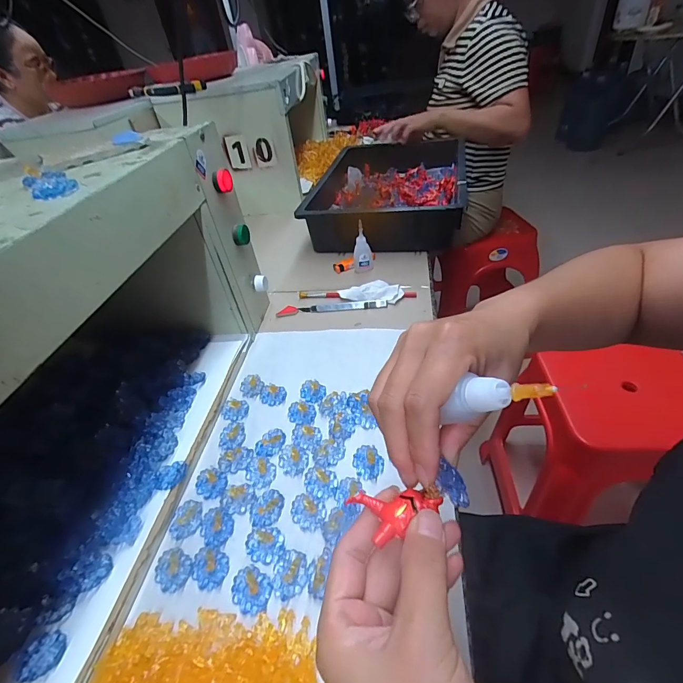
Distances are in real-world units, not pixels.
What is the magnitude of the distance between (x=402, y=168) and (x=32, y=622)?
1.061 metres

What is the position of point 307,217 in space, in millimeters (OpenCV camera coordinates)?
(-64, -232, 709)

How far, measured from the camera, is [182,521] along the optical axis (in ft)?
1.219

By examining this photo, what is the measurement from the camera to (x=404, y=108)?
1.460 metres

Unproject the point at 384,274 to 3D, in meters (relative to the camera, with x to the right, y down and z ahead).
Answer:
(0.077, -0.119, 0.673)

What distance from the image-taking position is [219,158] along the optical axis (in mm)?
489

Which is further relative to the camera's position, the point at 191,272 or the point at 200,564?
the point at 191,272

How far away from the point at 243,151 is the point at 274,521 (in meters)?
0.809

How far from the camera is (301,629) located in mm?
296

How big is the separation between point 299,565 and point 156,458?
190mm

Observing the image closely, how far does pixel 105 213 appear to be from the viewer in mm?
301

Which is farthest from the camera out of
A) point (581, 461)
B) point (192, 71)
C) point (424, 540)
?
point (192, 71)

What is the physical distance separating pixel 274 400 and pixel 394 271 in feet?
1.104

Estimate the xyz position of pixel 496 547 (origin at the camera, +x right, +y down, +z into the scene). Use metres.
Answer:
(0.168, 0.222, 0.408)

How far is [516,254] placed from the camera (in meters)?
1.210

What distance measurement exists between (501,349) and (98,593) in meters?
0.375

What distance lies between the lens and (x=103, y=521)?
35.1 cm

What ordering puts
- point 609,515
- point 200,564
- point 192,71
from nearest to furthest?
point 200,564, point 609,515, point 192,71

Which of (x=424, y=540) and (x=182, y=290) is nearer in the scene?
(x=424, y=540)

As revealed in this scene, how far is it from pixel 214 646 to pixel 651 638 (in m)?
0.285

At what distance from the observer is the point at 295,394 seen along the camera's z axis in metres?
0.488

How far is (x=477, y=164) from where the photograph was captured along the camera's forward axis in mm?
1059

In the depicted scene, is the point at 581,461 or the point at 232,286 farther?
the point at 581,461
